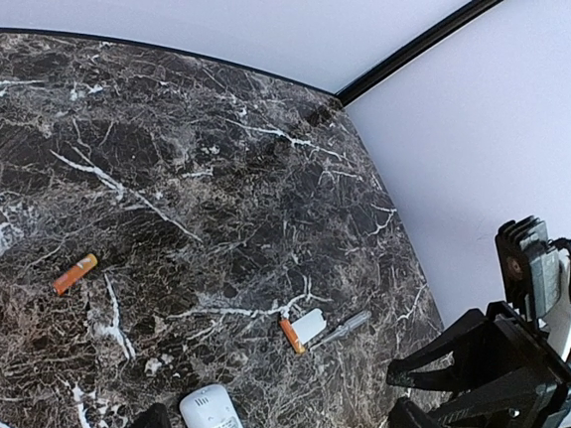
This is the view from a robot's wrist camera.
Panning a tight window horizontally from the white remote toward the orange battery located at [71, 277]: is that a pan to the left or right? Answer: left
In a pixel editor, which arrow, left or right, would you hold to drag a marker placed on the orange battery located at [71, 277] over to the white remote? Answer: right
